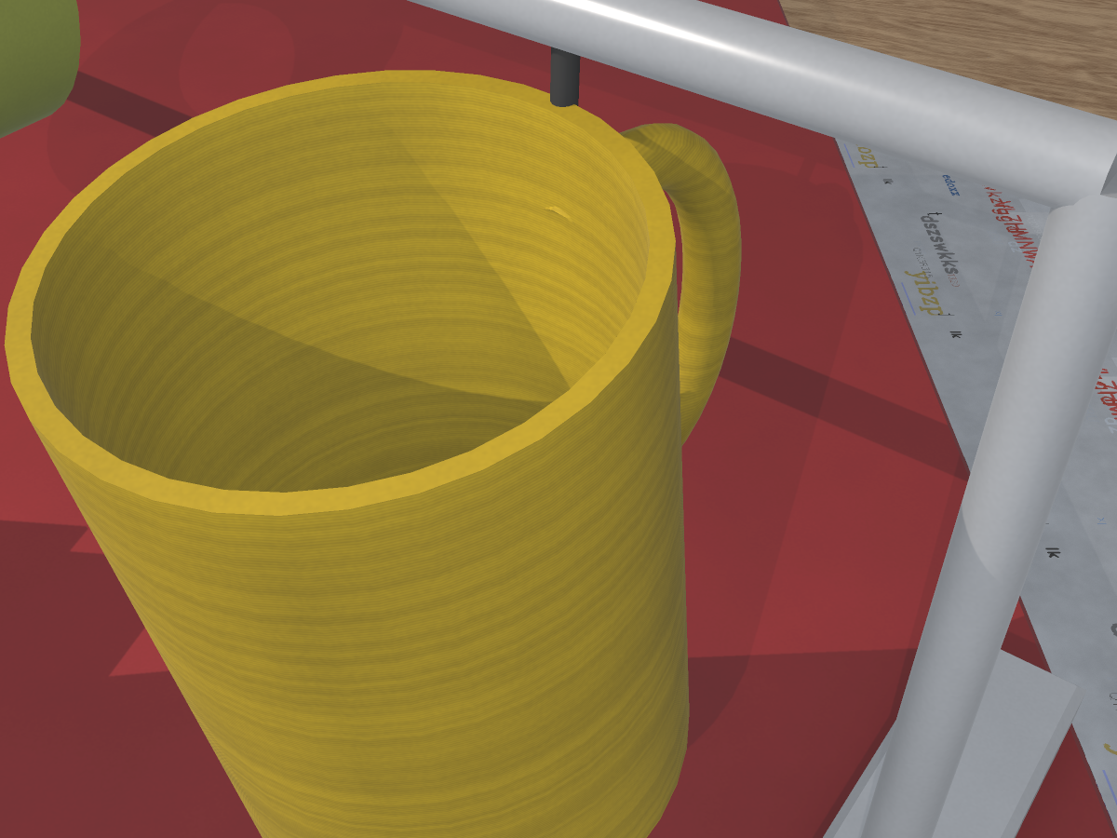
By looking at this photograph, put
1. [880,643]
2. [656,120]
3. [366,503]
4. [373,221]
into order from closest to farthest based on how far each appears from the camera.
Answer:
[366,503]
[373,221]
[880,643]
[656,120]

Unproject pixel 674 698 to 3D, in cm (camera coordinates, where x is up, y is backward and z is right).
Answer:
(-4.3, -20.4, 1.8)

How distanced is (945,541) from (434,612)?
0.21 metres

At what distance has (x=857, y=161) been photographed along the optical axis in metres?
2.07

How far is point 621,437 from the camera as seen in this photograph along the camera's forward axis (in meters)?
0.15

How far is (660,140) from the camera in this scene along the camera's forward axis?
0.19 meters

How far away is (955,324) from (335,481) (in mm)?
1611

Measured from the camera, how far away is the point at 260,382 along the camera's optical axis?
0.693 feet

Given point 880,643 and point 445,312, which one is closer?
point 445,312

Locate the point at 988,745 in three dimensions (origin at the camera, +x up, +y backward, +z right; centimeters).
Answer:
(-6.6, -26.8, 8.7)

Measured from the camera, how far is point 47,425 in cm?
14.3

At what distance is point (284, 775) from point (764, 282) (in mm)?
277

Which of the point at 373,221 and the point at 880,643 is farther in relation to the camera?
the point at 880,643

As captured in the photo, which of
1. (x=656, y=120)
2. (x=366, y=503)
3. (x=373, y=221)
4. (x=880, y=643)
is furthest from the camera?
(x=656, y=120)

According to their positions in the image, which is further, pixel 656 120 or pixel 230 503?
pixel 656 120

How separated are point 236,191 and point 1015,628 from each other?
211 millimetres

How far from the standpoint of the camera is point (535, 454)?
136 mm

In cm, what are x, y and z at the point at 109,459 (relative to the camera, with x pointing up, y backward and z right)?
(-0.4, -13.8, -4.7)

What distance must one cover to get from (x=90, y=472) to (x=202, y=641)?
0.03 meters

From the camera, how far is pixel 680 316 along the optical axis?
0.23 meters

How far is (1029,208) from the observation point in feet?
6.48

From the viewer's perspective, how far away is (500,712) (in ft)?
0.54

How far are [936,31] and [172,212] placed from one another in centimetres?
204.5
